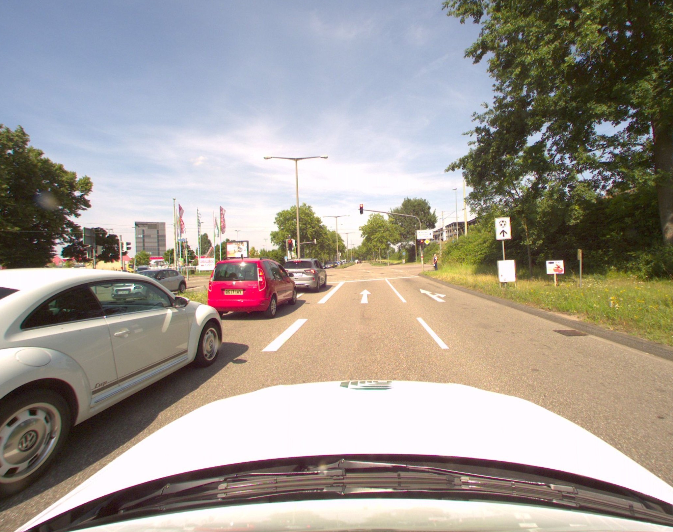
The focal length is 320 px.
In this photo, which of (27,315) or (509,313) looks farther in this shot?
(509,313)

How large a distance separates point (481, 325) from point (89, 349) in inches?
262

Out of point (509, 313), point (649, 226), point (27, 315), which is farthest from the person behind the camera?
point (649, 226)

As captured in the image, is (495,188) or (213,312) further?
(495,188)

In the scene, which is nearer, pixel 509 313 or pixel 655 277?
pixel 509 313

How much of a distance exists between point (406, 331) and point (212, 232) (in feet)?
205

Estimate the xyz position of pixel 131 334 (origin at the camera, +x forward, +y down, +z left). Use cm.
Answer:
(341, 68, 204)

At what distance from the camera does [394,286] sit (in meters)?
17.5

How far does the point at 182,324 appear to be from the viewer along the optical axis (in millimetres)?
4302

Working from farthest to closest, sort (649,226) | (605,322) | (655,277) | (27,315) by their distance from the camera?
1. (649,226)
2. (655,277)
3. (605,322)
4. (27,315)

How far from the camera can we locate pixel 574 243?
1741 centimetres

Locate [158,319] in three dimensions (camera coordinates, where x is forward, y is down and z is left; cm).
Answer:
(385, 59, 201)

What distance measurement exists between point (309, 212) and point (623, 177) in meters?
57.6

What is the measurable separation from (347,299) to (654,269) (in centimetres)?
1212

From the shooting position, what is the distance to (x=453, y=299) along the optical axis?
444 inches

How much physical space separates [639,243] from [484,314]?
12724 millimetres

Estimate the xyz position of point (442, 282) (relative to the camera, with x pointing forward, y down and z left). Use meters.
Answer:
(18.17, 0.92, -6.21)

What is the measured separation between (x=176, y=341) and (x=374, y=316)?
5.51 meters

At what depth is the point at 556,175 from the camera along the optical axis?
1160 centimetres

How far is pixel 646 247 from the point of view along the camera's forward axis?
1426 centimetres

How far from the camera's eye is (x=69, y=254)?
179ft

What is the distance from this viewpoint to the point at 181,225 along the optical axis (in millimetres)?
55513

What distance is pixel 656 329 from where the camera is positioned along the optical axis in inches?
196
